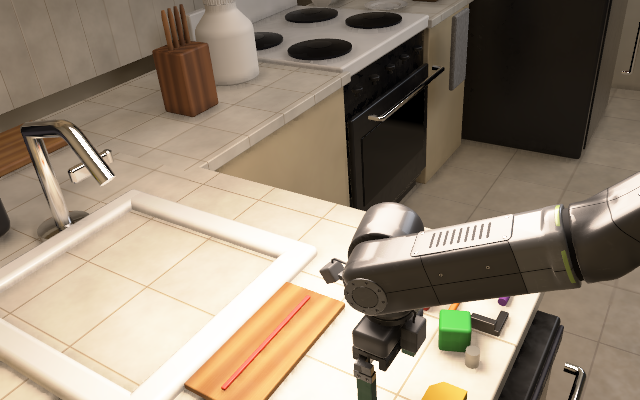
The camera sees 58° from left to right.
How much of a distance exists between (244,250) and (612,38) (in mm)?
2833

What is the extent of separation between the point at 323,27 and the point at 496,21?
3.594 ft

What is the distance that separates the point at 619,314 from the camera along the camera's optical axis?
7.228 ft

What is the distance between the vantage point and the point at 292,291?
1.059m

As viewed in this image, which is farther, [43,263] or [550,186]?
[550,186]

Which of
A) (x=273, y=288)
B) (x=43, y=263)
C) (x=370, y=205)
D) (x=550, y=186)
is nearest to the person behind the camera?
(x=273, y=288)

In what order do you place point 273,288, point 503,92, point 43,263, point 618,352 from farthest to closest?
1. point 503,92
2. point 618,352
3. point 43,263
4. point 273,288

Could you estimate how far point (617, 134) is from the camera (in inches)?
137.51

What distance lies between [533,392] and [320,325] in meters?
0.358

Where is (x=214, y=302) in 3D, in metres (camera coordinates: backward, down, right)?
(-1.067, 0.191, -0.197)

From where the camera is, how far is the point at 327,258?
115.7 cm

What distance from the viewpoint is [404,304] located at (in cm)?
57.7

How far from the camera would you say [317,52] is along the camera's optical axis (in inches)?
87.40

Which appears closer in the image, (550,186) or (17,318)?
(17,318)

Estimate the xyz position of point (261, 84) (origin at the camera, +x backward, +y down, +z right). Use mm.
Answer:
(-2074, -418, -212)

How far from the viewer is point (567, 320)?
2196 mm

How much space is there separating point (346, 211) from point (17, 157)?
98.7cm

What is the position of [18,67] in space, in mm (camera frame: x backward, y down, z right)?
(-1996, -462, -1051)

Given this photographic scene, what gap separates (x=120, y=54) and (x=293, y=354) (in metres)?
1.819

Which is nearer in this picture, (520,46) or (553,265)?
(553,265)

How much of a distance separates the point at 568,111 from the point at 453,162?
2.209 feet

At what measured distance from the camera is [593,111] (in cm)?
318.5

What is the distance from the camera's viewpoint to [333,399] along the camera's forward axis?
0.858 meters
